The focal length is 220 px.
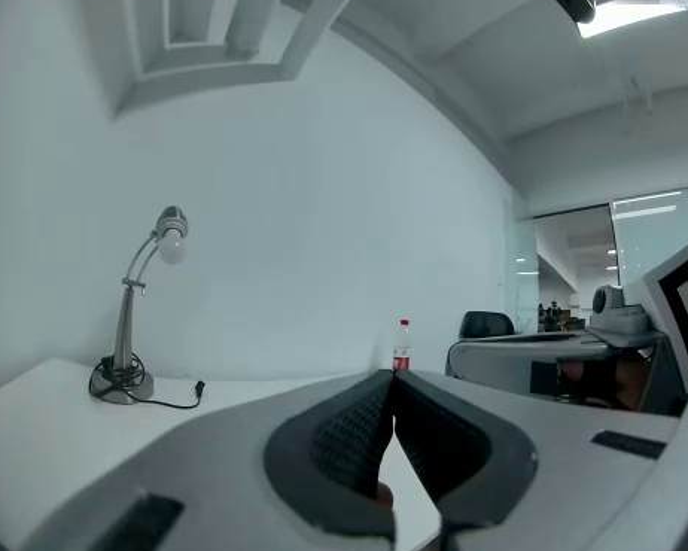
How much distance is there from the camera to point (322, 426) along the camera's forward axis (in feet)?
0.21

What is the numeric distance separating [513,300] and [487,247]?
60.8 cm

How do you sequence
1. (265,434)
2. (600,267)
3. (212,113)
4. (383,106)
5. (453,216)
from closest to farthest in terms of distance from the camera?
(265,434), (212,113), (383,106), (453,216), (600,267)

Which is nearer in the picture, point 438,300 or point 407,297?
point 407,297

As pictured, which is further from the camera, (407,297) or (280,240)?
(407,297)

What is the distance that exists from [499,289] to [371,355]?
1262mm

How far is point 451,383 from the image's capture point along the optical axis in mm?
83

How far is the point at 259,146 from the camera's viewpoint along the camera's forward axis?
704 mm

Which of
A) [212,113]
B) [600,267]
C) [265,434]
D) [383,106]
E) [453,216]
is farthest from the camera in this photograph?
[600,267]

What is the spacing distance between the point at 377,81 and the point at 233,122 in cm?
81.8

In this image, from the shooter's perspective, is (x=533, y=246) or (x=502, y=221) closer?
(x=502, y=221)

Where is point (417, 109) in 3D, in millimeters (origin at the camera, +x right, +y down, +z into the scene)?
(407, -1010, 1105)

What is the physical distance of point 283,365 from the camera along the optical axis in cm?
72.8

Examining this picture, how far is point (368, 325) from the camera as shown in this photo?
2.931 ft

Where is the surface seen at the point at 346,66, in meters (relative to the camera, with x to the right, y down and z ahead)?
(-0.039, -1.032, 0.869)

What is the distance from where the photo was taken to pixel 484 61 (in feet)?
4.46

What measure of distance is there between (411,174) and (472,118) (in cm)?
155.6

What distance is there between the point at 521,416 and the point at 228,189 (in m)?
0.81

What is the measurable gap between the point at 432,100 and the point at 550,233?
3495 mm

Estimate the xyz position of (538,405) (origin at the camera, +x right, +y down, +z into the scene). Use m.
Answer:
(0.062, 0.046, 0.052)

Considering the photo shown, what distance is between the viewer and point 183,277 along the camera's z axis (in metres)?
0.60

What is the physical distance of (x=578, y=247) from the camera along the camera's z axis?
11.150ft

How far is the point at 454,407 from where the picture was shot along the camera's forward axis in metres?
0.06
